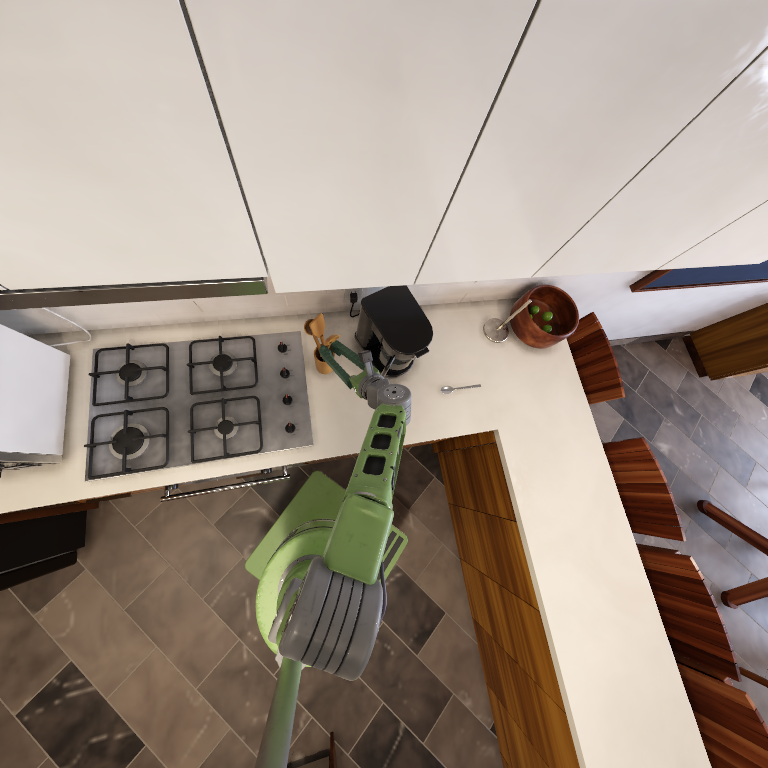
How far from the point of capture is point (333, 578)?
1.257ft

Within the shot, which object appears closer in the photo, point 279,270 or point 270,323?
point 279,270

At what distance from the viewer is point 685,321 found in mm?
2384

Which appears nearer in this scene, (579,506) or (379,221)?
(379,221)

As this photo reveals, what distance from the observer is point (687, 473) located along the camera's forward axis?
2.469 m

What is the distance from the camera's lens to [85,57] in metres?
0.232

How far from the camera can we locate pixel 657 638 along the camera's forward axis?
1.153 m

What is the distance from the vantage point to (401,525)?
201.7 cm

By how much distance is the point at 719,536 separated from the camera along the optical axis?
2.366 m

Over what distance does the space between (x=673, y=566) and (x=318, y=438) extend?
157.7cm

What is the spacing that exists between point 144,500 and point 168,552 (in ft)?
1.095

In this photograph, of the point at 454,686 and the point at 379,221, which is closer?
the point at 379,221

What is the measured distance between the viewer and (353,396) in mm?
1213

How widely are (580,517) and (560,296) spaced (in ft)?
3.060

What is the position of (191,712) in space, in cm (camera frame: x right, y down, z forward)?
(-99.8, 170.4, 160.7)

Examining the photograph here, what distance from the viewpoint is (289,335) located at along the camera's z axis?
123.1cm

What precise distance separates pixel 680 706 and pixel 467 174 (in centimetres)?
184.5

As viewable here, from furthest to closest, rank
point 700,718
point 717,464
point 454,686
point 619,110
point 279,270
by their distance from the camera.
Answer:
point 717,464
point 454,686
point 700,718
point 279,270
point 619,110

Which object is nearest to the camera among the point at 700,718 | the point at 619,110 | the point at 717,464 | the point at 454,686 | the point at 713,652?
the point at 619,110

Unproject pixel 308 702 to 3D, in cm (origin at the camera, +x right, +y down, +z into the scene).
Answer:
(-41.3, 174.3, 169.5)

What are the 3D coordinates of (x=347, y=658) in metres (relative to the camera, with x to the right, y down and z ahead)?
(-0.041, 0.306, 0.345)

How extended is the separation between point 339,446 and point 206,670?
1606 mm

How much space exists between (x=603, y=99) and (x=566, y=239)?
0.252 m
